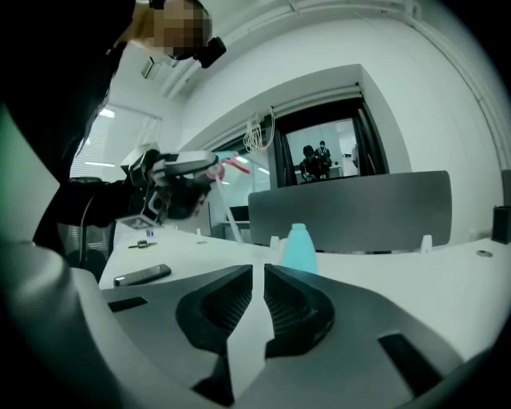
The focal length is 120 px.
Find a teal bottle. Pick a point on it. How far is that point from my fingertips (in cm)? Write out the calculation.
Where the fingertips would meet: pixel (248, 263), depth ~ 10.7 cm
Teal bottle: pixel (299, 256), depth ~ 20.5 cm
Forward = object depth - fingertip depth = 20.5 - 10.7 = 9.8 cm
Right of the fingertips ~ 8.5 cm
Down from the fingertips ~ 3.7 cm
Distance = sqrt(forward**2 + right**2 + down**2) = sqrt(9.8**2 + 8.5**2 + 3.7**2) = 13.5 cm
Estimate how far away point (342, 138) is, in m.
0.911
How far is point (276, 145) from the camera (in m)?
0.909
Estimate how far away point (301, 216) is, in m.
0.415
